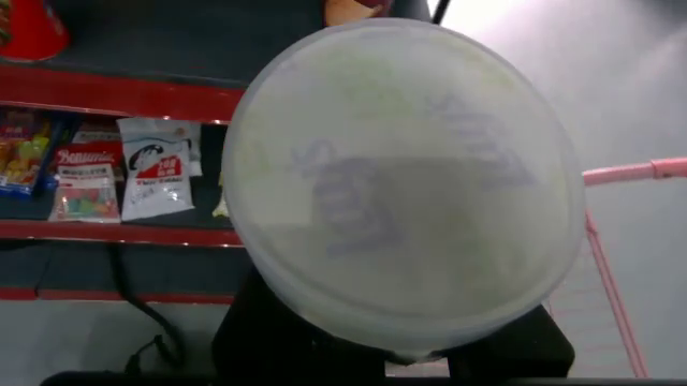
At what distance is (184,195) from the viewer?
0.722m

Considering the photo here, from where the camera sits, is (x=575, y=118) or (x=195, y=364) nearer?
(x=195, y=364)

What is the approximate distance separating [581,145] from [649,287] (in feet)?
2.371

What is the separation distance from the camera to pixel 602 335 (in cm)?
127.0

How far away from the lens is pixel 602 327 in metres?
1.279

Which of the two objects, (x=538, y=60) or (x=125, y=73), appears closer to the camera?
(x=125, y=73)

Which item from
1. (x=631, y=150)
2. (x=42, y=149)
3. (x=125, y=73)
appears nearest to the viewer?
(x=125, y=73)

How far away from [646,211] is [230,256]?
179.5 centimetres

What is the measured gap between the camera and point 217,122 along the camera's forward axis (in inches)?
15.45

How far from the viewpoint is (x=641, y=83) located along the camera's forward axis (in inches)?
79.71

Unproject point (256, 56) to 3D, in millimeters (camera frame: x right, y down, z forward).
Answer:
(-99, -158, 400)

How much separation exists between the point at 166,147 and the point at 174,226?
0.167 metres

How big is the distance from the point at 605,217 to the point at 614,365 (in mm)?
617

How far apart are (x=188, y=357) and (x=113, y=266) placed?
340 mm

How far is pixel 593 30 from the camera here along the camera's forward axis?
2.104m

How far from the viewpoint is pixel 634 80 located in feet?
6.651

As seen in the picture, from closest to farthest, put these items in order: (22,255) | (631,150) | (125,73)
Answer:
(125,73)
(22,255)
(631,150)

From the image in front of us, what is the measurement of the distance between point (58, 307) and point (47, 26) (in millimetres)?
1000

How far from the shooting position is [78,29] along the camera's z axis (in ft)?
1.222

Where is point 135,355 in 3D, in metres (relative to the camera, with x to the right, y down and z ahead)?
(-0.586, 0.453, 0.994)

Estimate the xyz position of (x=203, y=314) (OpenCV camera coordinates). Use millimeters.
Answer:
(-417, 357, 1052)

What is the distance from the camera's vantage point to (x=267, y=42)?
0.414 m

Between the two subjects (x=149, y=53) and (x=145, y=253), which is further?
(x=145, y=253)
